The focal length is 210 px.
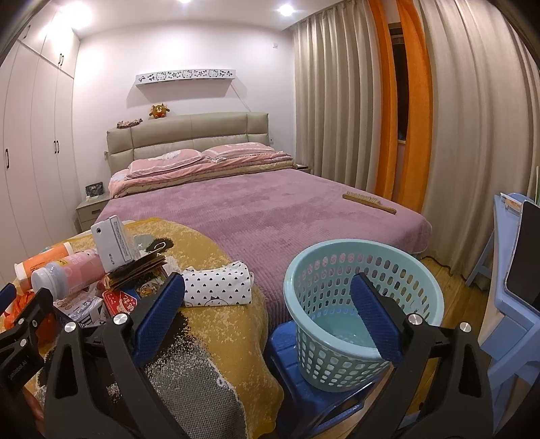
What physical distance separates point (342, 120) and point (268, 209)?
153.2 cm

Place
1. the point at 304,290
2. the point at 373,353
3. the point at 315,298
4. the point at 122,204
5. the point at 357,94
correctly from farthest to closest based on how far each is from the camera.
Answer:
the point at 357,94
the point at 122,204
the point at 315,298
the point at 304,290
the point at 373,353

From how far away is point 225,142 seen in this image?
2.161 metres

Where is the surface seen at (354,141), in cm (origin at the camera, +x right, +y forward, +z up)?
(83.9, 185.2, 77.6)

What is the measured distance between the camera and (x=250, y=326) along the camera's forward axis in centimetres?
21.1

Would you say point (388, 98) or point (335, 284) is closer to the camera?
point (335, 284)

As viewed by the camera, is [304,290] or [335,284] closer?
[304,290]

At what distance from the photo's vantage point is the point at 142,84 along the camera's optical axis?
1.602 metres

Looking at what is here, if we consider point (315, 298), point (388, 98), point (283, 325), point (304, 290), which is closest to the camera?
point (304, 290)

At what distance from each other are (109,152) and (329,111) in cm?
242.8

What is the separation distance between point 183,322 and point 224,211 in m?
0.821

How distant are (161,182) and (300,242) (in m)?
1.253

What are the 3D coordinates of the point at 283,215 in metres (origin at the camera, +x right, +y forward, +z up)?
(0.061, 0.943, 0.018)

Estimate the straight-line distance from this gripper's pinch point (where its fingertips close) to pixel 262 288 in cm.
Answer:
41.8

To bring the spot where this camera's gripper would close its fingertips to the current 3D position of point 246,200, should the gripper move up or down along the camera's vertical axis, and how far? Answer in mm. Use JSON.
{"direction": "up", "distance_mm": 145}

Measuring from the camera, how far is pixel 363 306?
0.305 feet

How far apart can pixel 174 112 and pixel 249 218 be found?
1.857m

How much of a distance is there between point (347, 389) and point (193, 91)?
2.660m

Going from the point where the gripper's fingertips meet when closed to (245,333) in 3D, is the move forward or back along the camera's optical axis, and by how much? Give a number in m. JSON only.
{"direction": "forward", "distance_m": 0.067}

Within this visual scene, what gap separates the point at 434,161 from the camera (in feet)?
3.935

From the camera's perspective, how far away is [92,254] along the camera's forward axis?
0.208m

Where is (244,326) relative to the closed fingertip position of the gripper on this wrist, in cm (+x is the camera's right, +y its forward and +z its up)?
(-2.9, 7.6, -7.9)

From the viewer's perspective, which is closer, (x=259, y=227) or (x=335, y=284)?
(x=335, y=284)

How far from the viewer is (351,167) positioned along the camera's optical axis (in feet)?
6.459

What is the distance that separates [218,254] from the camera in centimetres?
31.9

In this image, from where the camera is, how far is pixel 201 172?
5.282 feet

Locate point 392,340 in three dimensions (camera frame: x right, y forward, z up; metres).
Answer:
(0.050, 0.063, -0.049)
